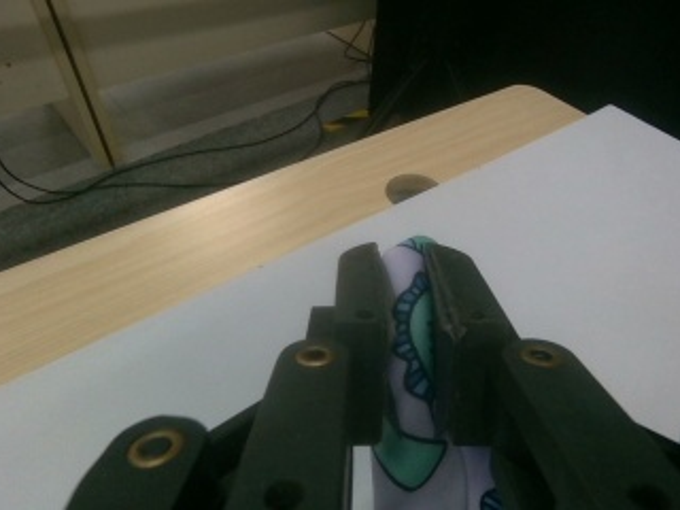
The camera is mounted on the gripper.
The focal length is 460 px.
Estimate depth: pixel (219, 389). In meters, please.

0.230 m

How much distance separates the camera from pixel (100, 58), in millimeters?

1154 mm

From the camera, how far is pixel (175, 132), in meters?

1.492 m

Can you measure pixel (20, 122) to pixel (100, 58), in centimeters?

51.0 cm

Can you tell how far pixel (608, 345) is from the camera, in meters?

0.260 m

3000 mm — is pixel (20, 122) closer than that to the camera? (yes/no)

yes

